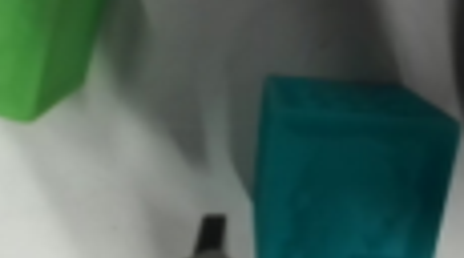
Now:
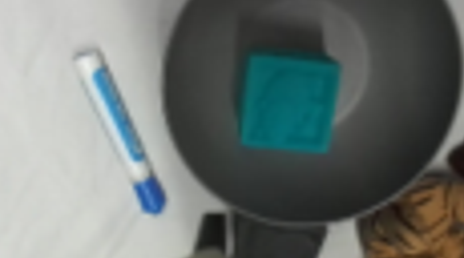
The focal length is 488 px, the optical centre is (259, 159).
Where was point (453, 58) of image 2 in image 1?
out of view
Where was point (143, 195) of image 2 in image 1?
out of view
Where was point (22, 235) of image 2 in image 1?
out of view
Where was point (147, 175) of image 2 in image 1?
out of view
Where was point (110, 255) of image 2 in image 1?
out of view
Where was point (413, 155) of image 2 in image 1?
out of view
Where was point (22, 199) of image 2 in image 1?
out of view
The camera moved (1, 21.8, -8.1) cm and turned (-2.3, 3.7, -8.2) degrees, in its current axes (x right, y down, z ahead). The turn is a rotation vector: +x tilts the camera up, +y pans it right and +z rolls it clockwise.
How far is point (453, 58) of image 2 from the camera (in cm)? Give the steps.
Match in image 1: out of view, so can't triangulate
Depth by eye ~ 28.5 cm
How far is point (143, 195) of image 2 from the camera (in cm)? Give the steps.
Match in image 1: out of view, so can't triangulate
Depth by eye ~ 35.1 cm
